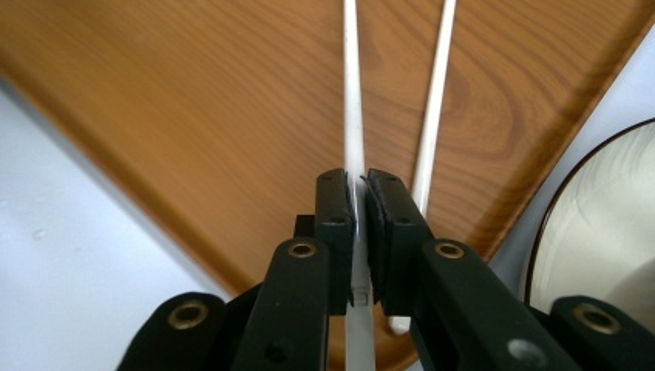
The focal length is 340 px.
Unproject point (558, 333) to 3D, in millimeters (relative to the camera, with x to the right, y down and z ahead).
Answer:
(40, 25, 57)

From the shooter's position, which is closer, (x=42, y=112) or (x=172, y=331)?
(x=172, y=331)

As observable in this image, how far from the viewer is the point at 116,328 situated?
0.425 ft

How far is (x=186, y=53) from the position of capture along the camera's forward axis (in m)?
0.160

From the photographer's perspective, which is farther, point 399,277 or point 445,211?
point 445,211

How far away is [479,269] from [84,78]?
18.1cm

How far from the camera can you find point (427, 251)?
7.0 centimetres

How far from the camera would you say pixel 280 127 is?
15.1cm

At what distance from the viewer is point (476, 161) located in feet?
0.492

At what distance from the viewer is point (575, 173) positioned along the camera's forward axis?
0.120 m

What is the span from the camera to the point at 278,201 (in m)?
0.142

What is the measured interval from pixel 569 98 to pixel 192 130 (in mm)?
178

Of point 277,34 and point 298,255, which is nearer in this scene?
point 298,255

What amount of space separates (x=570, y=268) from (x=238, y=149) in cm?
14.5

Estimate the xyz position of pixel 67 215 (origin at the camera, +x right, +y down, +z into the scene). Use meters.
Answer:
(-0.109, 0.013, 0.140)

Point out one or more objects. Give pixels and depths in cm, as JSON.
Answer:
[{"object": "tray", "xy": [192, 116], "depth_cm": 15.2}]

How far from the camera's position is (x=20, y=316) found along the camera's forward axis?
129mm

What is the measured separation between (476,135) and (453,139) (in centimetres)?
1.1
